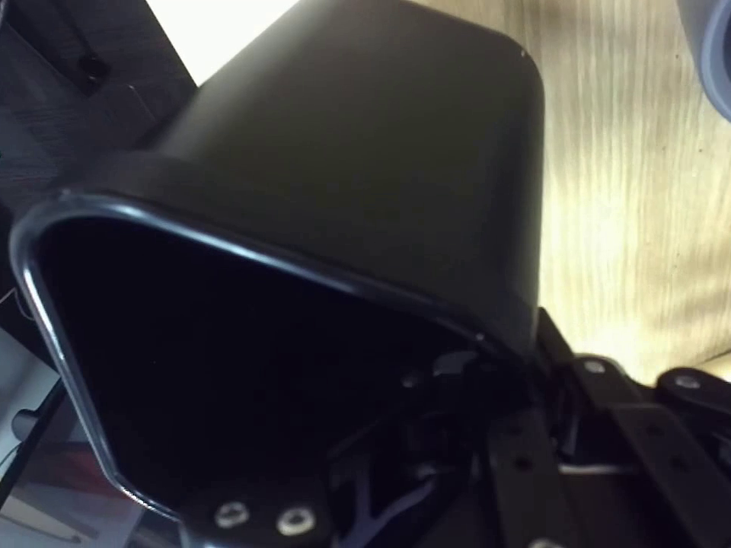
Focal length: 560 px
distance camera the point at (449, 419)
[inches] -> 4.6
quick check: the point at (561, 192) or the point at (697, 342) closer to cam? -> point at (561, 192)
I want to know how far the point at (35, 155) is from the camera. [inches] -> 71.3
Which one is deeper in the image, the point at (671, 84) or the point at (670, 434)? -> point at (671, 84)
